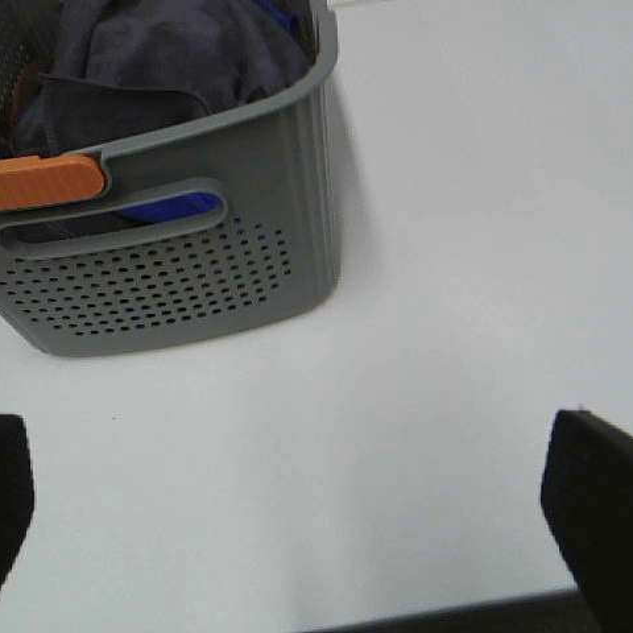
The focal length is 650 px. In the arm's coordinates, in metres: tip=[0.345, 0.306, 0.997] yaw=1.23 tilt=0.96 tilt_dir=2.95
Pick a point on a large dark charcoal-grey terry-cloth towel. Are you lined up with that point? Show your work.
Large dark charcoal-grey terry-cloth towel: pixel (166, 60)
Spot straight below the gripper: (377, 623)
Error right in the picture ≈ -0.125 m
Error up in the picture ≈ 0.373 m
Picture right, in the arm's axes = (cos(yaw), sin(yaw)) = (cos(1.23), sin(1.23)) = (0.334, 0.942)
Picture up, in the arm's axes = (-sin(yaw), cos(yaw)) = (-0.942, 0.334)
Move = error right × picture right + error up × picture up = -0.125 × (0.334, 0.942) + 0.373 × (-0.942, 0.334) = (-0.393, 0.007) m
Target = tip + move = (0.345, 0.306) + (-0.393, 0.007) = (-0.048, 0.313) m
Length of the move = √((-0.393)² + 0.007²) = 0.393 m
Lined up (within 0.02 m)? 0.393 ≥ 0.02, so no
